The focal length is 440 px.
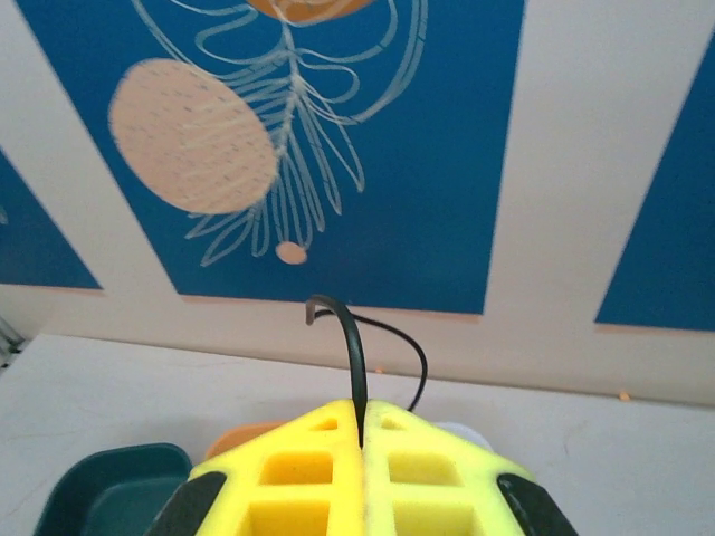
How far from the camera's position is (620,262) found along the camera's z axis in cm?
44.1

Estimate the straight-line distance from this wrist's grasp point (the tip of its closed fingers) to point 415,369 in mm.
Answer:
559

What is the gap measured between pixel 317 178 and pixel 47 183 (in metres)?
0.33

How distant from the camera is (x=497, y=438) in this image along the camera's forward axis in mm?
550

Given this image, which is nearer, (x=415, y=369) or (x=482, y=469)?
(x=482, y=469)

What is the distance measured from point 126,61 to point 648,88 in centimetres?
43.3

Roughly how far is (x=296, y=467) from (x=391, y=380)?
574 mm

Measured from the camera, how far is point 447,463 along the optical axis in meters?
0.07

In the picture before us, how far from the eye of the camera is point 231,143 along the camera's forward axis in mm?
429

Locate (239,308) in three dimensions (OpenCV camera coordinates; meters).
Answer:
(-0.162, 0.057, 0.615)

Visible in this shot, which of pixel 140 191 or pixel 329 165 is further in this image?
pixel 140 191

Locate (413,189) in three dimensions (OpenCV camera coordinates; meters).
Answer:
(0.057, -0.077, 0.427)

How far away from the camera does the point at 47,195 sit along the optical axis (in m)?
0.53

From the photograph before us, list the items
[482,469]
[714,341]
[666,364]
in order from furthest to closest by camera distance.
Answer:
[666,364] > [714,341] > [482,469]

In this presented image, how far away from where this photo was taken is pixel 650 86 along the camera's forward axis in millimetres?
325

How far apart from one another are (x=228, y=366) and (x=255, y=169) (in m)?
0.35

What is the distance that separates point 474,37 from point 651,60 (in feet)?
0.42

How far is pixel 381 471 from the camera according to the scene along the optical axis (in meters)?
0.07

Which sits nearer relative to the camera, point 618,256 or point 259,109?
point 259,109

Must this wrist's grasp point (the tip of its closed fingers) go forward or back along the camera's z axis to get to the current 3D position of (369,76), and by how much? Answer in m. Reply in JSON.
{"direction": "forward", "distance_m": 0.266}

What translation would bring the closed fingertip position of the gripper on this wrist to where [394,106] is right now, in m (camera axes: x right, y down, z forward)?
(0.032, -0.171, 0.280)

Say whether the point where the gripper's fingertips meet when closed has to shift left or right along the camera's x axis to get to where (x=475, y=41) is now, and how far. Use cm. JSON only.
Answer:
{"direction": "right", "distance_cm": 8.9}

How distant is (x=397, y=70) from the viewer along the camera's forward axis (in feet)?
1.16

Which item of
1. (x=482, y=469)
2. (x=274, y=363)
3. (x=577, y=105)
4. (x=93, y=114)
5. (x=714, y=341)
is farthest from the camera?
(x=274, y=363)

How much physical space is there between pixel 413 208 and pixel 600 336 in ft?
0.93

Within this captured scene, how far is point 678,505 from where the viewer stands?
475 mm

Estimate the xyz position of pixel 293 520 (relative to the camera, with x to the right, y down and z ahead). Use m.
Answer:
(-0.009, 0.035, 0.061)
